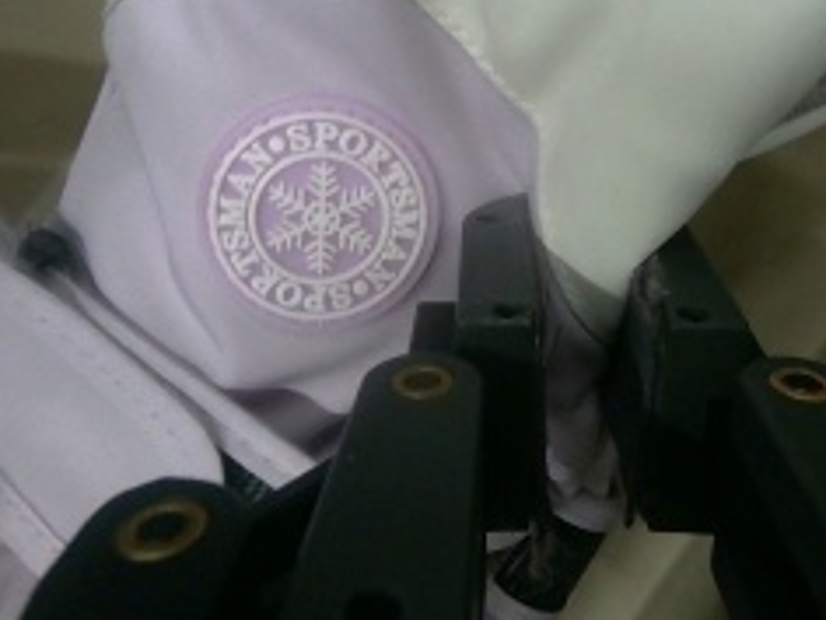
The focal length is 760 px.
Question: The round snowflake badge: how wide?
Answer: 2.3 cm

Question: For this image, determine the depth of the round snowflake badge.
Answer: 8.1 cm

